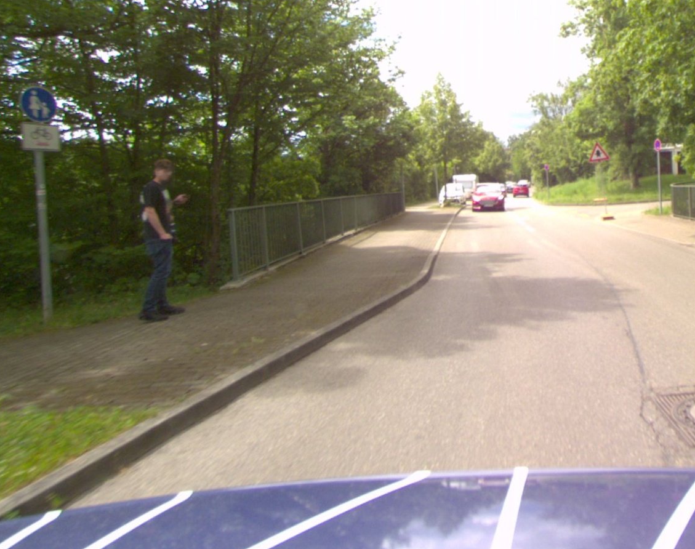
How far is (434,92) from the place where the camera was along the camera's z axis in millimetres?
35405

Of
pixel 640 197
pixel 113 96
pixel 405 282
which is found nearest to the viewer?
pixel 405 282

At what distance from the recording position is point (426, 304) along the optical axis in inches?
313

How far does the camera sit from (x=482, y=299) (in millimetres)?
8015

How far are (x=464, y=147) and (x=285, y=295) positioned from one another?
27842mm

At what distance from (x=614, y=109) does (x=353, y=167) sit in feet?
66.0

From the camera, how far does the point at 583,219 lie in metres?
20.6

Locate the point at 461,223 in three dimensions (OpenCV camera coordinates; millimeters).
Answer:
(4704, -1997, 22786)

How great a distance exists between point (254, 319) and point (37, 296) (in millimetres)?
5698

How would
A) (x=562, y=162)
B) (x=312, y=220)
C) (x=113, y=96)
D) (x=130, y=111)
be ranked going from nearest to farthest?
(x=130, y=111)
(x=113, y=96)
(x=312, y=220)
(x=562, y=162)

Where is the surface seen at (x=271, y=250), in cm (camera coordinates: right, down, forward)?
(-118, -45, 1083)

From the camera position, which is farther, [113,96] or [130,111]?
[113,96]

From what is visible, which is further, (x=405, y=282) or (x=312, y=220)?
(x=312, y=220)

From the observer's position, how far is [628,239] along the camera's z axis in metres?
13.3

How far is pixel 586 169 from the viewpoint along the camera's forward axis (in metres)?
51.1

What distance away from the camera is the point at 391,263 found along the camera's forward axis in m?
11.8

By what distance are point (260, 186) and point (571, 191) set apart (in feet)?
93.7

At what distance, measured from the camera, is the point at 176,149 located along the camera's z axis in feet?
45.4

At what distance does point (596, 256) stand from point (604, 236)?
4.36 m

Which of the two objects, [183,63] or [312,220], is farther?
[312,220]

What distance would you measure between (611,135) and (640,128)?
2507 mm

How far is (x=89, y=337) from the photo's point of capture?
7.89 meters

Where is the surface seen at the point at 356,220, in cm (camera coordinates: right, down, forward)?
(43, -166, 1808)
